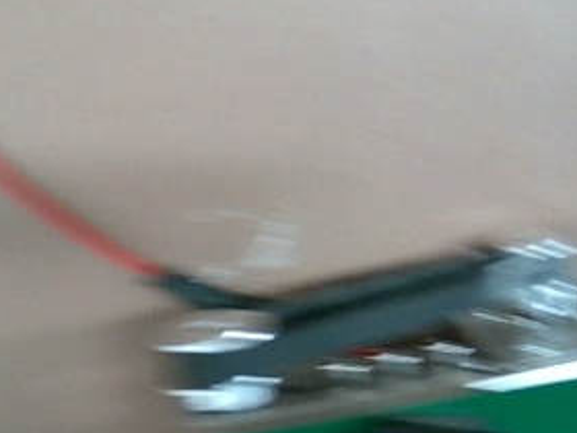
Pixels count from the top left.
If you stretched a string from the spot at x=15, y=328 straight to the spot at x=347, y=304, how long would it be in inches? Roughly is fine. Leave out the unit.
5
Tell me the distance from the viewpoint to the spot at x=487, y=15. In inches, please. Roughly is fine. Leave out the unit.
10
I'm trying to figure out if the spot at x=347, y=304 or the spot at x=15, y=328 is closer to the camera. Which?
spot at x=347, y=304
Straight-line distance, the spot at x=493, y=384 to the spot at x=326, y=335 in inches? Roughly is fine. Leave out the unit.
2
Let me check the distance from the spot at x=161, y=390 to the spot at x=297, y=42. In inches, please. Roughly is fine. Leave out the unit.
5
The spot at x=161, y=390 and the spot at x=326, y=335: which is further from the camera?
spot at x=161, y=390
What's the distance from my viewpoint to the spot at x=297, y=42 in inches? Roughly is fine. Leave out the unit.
10
